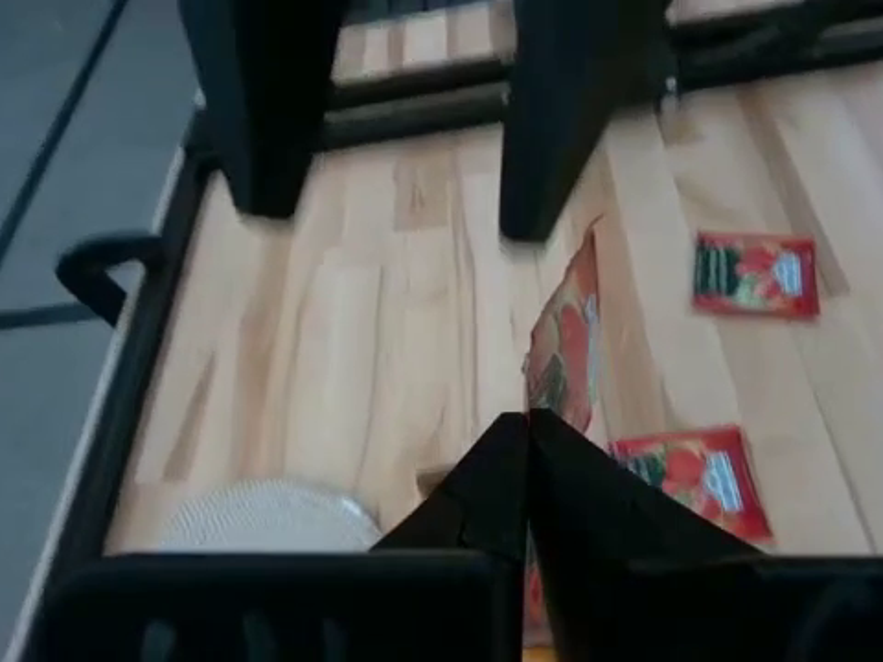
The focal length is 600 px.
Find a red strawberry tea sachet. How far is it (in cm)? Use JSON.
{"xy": [755, 278], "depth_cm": 39.0}
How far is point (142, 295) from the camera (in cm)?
46.7
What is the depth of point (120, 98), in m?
2.22
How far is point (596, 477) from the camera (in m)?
0.08
